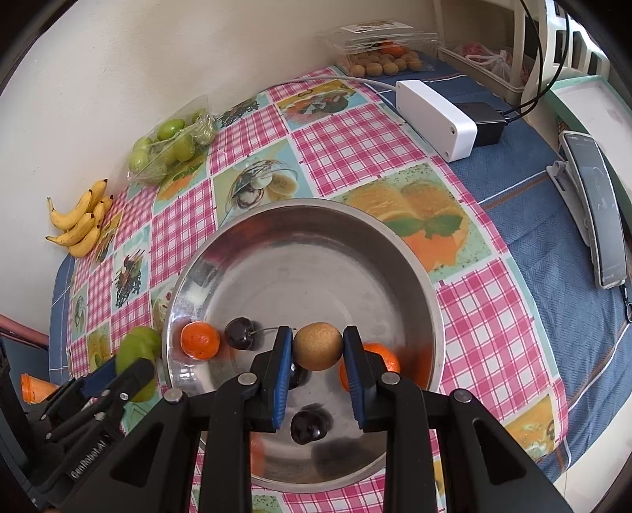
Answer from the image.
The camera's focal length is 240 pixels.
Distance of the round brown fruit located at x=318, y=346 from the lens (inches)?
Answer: That's 4 inches.
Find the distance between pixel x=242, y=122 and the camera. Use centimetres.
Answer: 35 centimetres.
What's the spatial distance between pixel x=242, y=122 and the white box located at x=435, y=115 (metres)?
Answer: They're about 0.31 metres apart.
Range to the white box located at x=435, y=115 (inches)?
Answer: 7 inches.
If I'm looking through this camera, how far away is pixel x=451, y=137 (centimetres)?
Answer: 18 centimetres from the camera.
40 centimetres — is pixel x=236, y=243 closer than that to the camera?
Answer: Yes.
